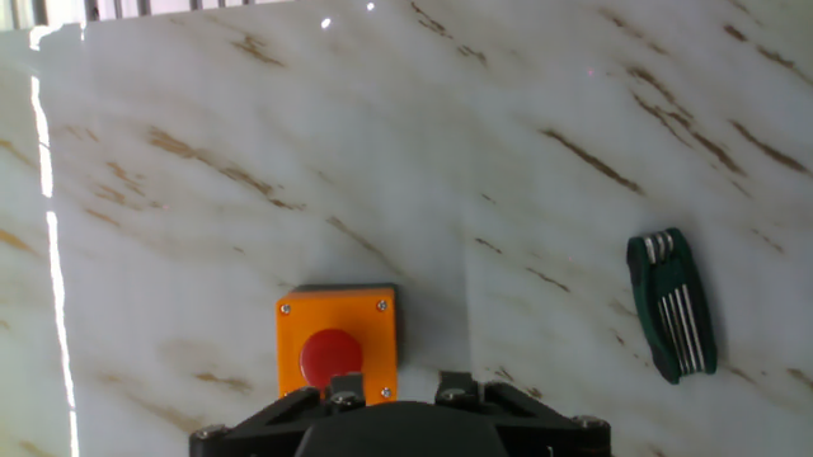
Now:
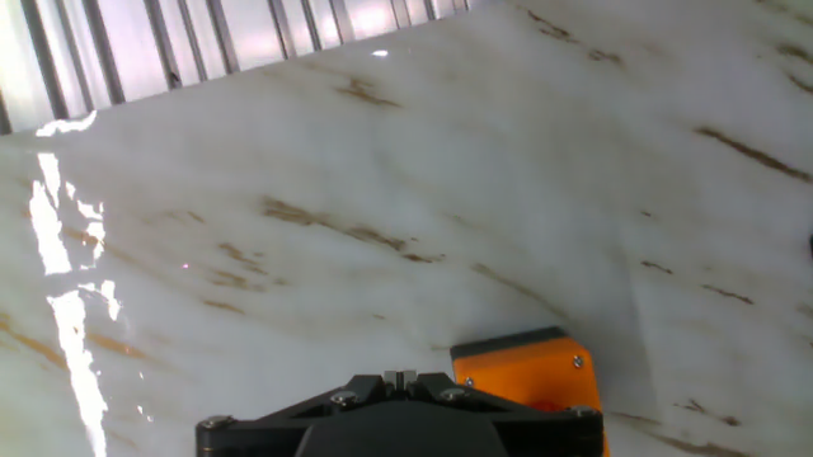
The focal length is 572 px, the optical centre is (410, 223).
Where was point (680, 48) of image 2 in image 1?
[539, 57]
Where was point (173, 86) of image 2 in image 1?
[92, 19]
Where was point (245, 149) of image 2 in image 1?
[144, 82]
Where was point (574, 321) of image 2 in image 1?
[410, 282]
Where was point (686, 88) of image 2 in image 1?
[539, 92]
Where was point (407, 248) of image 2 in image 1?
[273, 193]
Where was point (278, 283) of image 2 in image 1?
[154, 205]
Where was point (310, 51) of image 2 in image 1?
[215, 6]
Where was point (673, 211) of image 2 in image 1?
[511, 199]
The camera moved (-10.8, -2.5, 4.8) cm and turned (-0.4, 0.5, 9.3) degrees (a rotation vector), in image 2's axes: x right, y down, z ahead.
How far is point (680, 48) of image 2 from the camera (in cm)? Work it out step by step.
Same point in image 1: (539, 57)
Lens distortion: small
Corrected for the turn = (539, 57) rotated by (0.4, -0.5, -9.3) degrees = (505, 35)
Shift in x = 505 - 680 = -175 px
Pixels from centre = 505 - 410 = 95 px
Depth = (focal length * move right - pixels from centre * move ahead) / shift = (572 * (-10.8) - 95 * 4.8) / (-175) = (-6177.6 - 456) / (-175) = -6633.6 / (-175) = 37.9 cm
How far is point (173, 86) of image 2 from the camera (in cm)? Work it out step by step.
Same point in image 1: (92, 19)
Lens distortion: small
Corrected for the turn = (92, 19) rotated by (0.4, -0.5, -9.3) degrees = (55, 68)
Shift in x = 55 - 173 = -118 px
Pixels from centre = 55 - 410 = -355 px
Depth = (focal length * move right - pixels from centre * move ahead) / shift = (572 * (-10.8) - (-355) * 4.8) / (-118) = (-6177.6 - (-1704)) / (-118) = -4473.6 / (-118) = 37.9 cm
